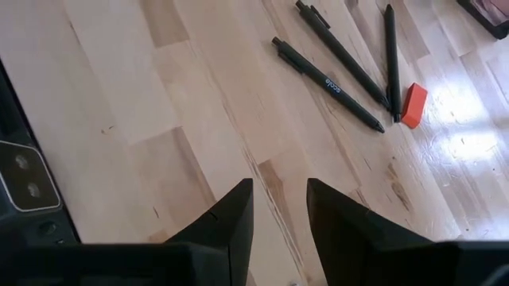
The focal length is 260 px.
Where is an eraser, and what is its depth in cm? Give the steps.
Location: (413, 106)
Endpoints: (404, 103), (424, 108)
Size in the image = sqrt((424 - 404)^2 + (108 - 103)^2) = 21 px
Actual size ≈ 2.4 cm
Distance = focal length * actual size / size in the image = 260 * 2.4 / 21 = 29.7 cm
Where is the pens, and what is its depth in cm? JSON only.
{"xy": [326, 83], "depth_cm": 25.0}
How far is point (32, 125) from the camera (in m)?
0.174
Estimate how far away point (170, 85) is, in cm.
21.0
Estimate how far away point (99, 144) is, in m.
0.185
